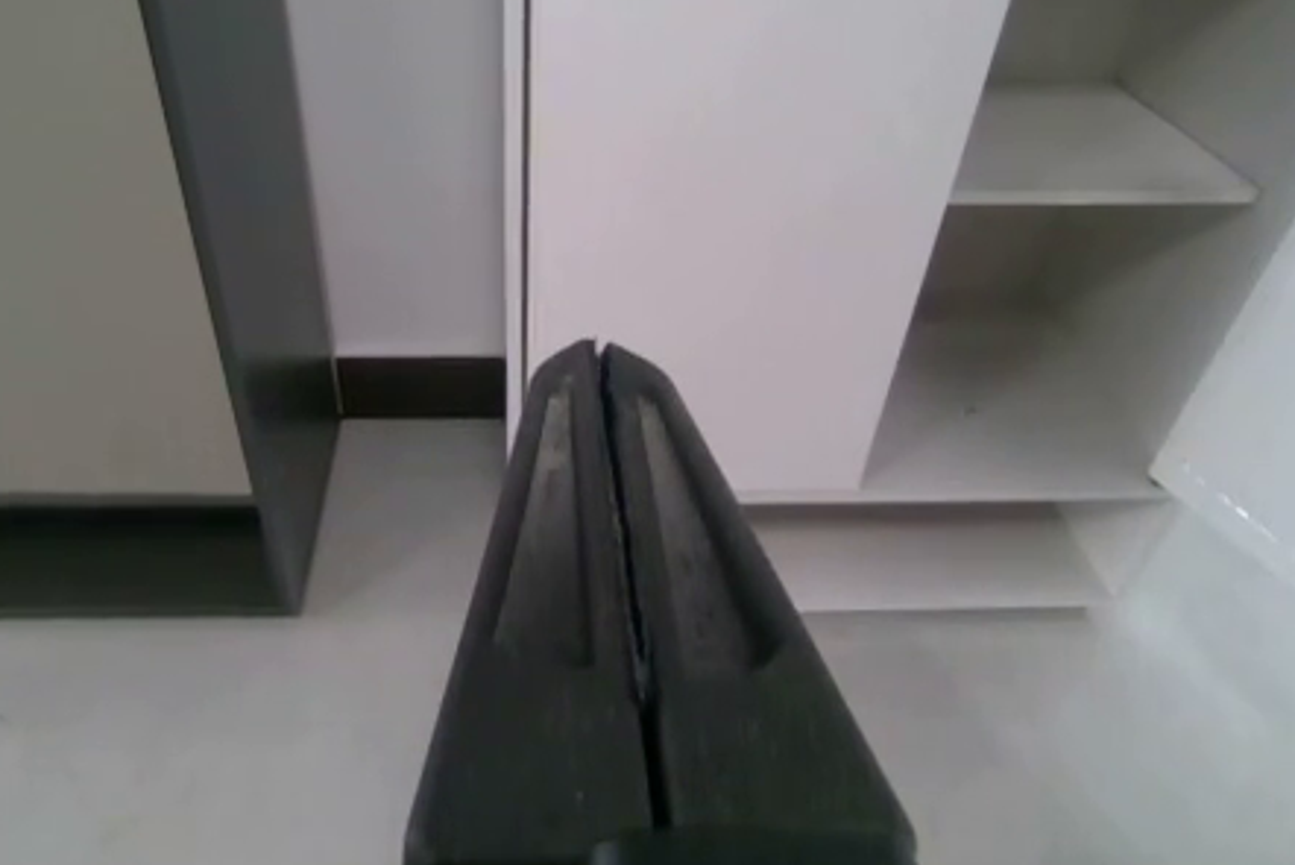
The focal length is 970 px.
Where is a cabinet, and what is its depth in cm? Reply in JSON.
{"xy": [763, 171], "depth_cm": 57.6}
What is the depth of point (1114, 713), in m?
0.78
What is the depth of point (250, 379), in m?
0.68
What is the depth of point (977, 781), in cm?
73.6
